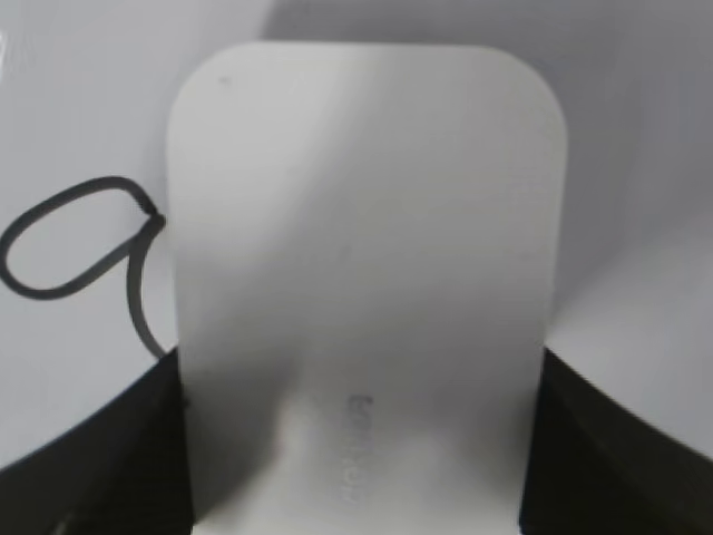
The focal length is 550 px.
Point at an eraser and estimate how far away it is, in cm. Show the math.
Pixel: (368, 255)
Edges: (175, 288), (553, 288)
Span in the image = 553 - 175 = 378 px
Physical span ≈ 6.1 cm
Depth = focal length · physical span / span in the image = 550 · 6.1 / 378 = 8.9 cm
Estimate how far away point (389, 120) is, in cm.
8.0
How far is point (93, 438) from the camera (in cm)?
7.6
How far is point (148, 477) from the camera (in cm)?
7.7
